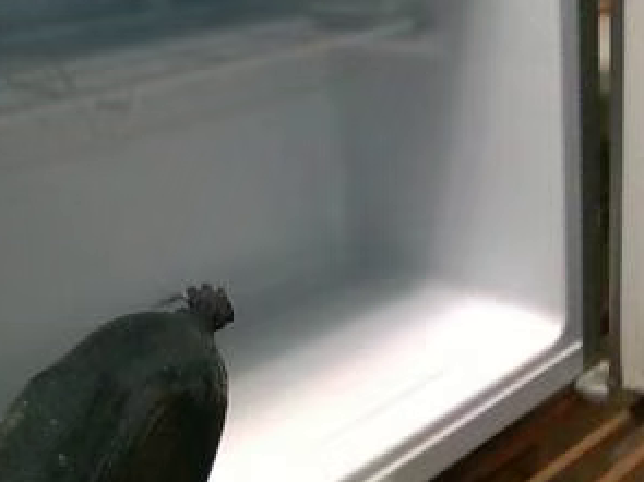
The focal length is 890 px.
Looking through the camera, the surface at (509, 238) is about 0.528 meters away.
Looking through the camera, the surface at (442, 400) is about 0.472 meters away.
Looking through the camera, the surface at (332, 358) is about 0.524 meters away.
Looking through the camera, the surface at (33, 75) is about 0.461 meters away.
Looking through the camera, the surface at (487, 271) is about 0.549 meters away.
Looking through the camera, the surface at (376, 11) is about 0.553 meters away.
